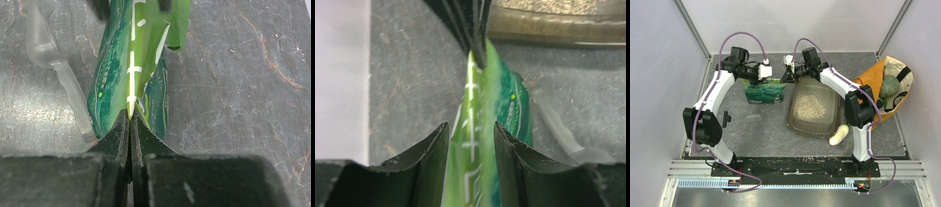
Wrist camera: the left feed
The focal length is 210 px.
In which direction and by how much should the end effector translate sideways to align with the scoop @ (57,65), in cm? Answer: left 10.4 cm
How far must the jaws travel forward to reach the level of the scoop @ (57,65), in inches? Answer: 5.5 in
